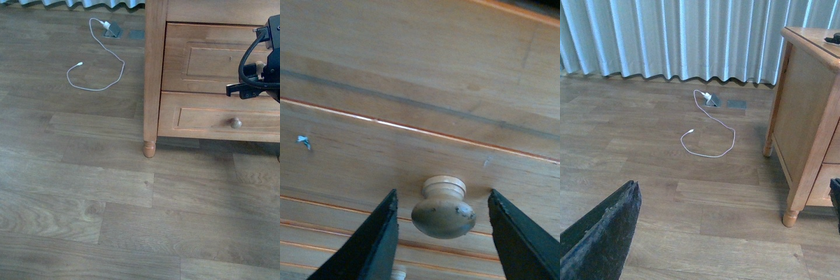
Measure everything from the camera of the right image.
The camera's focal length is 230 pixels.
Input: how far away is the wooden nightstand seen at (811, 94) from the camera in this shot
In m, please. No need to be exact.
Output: 0.5 meters
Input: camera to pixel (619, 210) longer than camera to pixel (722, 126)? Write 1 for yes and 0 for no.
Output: 0
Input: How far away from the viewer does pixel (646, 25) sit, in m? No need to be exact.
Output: 1.6 meters
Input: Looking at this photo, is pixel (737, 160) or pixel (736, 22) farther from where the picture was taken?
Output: Pixel (736, 22)
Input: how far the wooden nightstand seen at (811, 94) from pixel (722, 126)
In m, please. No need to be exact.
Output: 0.7 meters
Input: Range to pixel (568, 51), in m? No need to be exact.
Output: 1.8 meters
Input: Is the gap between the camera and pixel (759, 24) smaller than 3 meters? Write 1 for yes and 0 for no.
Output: 1
